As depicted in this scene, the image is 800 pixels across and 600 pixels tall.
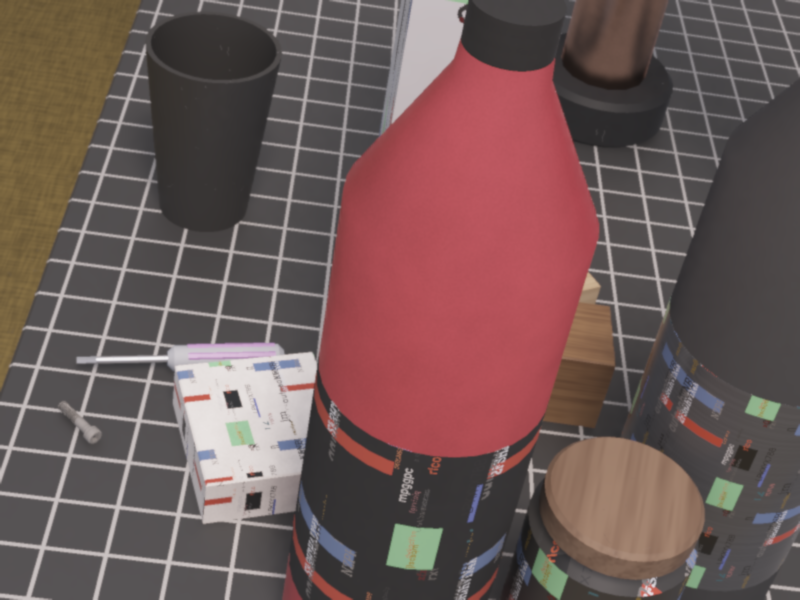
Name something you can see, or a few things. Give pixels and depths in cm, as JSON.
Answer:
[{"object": "bolt", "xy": [80, 423], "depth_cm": 67.7}, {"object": "cup", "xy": [209, 113], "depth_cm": 74.8}]

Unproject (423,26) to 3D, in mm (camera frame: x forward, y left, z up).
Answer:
(534, -9, 105)

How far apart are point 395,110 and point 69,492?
0.800ft

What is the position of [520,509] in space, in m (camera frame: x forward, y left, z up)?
(0.685, -0.059, -0.103)

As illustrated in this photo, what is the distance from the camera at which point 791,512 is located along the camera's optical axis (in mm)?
585

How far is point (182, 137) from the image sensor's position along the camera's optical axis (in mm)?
763

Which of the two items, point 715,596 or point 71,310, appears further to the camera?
point 71,310

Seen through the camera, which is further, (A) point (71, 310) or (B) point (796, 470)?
(A) point (71, 310)

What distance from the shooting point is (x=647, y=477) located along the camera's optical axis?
0.560 m

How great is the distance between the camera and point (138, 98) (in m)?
0.906

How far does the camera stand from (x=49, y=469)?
66.0 centimetres

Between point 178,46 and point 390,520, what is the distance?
0.375m

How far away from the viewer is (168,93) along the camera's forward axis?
74.7 centimetres

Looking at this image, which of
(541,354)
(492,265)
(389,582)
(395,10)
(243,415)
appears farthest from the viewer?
(395,10)

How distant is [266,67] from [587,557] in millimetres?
371

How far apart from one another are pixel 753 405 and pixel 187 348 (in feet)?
0.994

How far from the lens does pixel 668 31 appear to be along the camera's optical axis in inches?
42.60

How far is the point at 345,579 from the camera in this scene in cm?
54.4
